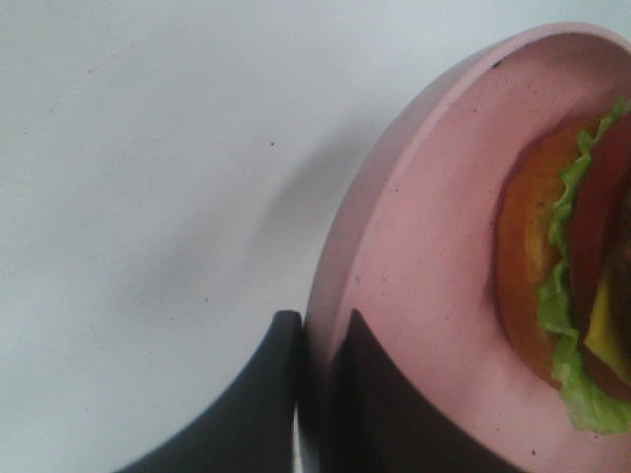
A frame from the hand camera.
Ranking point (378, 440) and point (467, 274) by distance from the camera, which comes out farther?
point (467, 274)
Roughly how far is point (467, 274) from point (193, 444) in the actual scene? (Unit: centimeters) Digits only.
10.7
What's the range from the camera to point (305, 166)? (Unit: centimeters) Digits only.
25.6
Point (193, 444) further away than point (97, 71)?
no
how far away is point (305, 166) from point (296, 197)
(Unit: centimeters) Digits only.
1.7
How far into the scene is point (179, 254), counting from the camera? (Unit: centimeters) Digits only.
22.1
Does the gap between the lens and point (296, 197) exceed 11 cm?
yes
